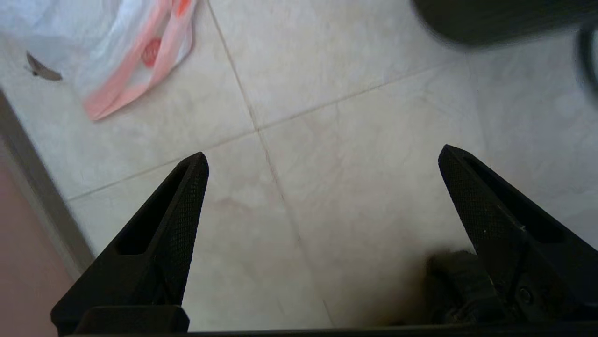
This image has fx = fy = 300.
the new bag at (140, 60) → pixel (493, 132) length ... 0.49 meters
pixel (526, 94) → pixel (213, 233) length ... 0.49 meters
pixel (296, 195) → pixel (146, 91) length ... 0.25 meters
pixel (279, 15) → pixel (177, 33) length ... 0.13 meters
